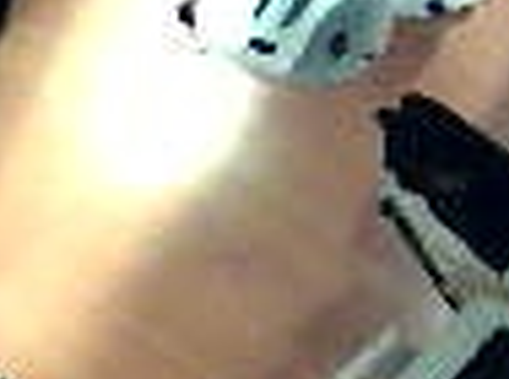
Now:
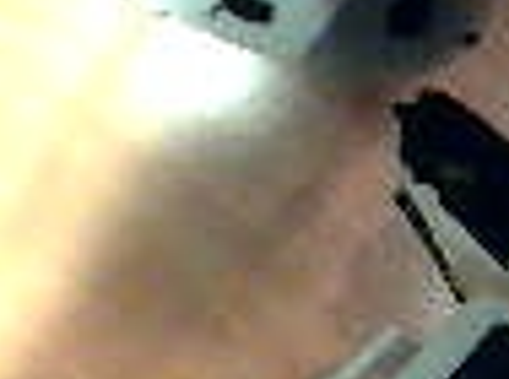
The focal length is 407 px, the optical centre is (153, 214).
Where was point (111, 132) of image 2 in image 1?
[164, 133]
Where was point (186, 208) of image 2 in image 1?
[219, 182]
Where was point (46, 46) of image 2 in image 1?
[115, 74]
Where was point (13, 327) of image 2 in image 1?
[75, 295]
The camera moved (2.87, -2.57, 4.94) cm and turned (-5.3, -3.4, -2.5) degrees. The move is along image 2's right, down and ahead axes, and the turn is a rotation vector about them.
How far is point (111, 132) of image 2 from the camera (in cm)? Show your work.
Same point in image 1: (164, 133)
Lens distortion: small
With the camera's turn undone = (164, 133) rotated by (5.3, 3.4, 2.5) degrees = (193, 94)
Parallax in x = 193 − 111 = 82 px
Pixels from centre = 193 − 153 = 40 px
Depth = (focal length × move right − pixels from centre × move ahead) / parallax = (407 × 2.87 − 40 × 4.94) / 82 = (1168.09 − 197.6) / 82 = 970.49 / 82 = 11.8 cm
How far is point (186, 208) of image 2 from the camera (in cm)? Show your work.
Same point in image 1: (219, 182)
Lens distortion: small
With the camera's turn undone = (219, 182) rotated by (5.3, 3.4, 2.5) degrees = (247, 147)
Parallax in x = 247 − 186 = 61 px
Pixels from centre = 247 − 153 = 94 px
Depth = (focal length × move right − pixels from centre × move ahead) / parallax = (407 × 2.87 − 94 × 4.94) / 61 = (1168.09 − 464.36) / 61 = 703.73 / 61 = 11.5 cm
